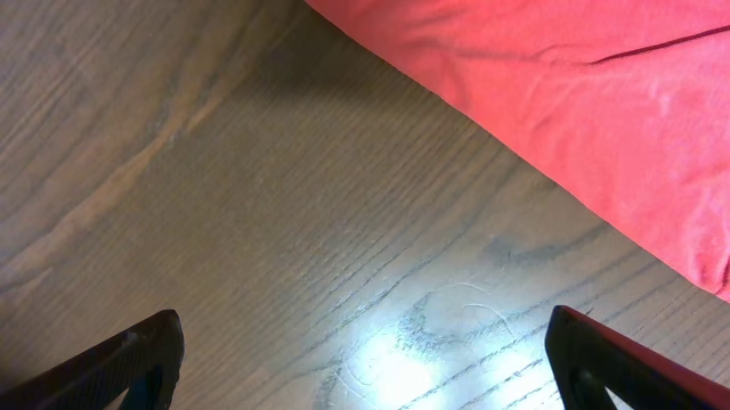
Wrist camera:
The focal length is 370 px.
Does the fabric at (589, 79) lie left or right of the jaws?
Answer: right
